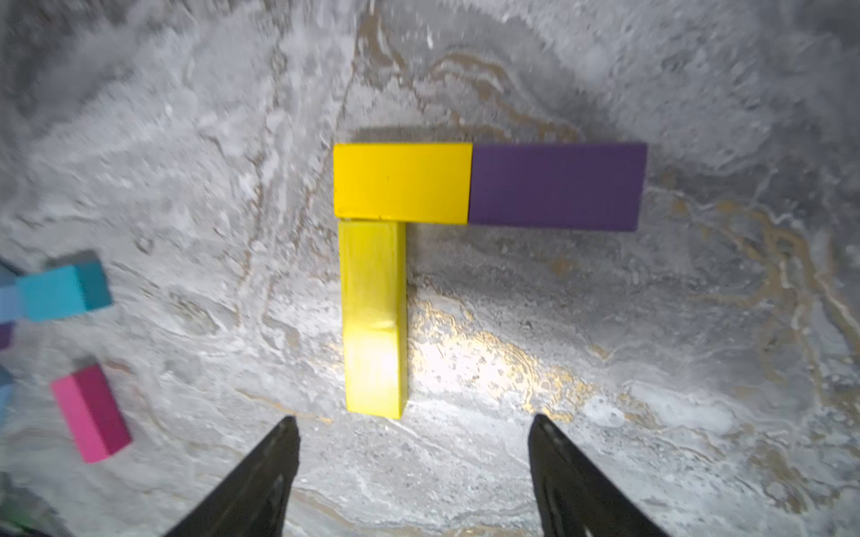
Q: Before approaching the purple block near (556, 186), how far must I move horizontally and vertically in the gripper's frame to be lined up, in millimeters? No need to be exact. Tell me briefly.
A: Move 52 mm to the right and 61 mm up.
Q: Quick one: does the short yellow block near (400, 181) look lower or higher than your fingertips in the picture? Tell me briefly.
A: In the picture, the short yellow block near (400, 181) appears higher than the fingertips.
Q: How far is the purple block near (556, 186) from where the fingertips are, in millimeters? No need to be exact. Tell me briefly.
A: 96 mm.
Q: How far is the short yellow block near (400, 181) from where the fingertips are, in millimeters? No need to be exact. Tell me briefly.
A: 90 mm.
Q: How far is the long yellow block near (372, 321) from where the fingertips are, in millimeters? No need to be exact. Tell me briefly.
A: 58 mm.
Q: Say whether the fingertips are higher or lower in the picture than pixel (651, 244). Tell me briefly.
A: The fingertips are lower in the picture.
